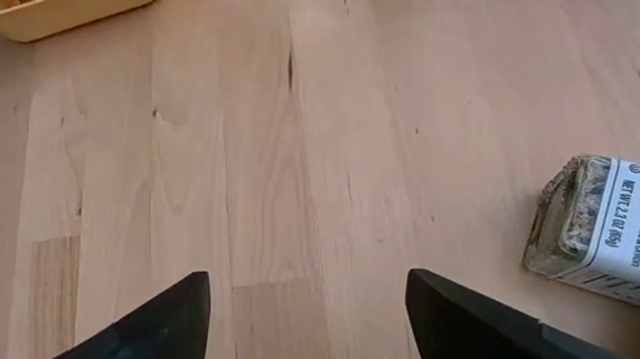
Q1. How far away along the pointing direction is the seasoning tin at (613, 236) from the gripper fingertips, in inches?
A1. 1.5 in.

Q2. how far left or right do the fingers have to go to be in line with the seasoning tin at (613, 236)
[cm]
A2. Approximately 11.1 cm right.

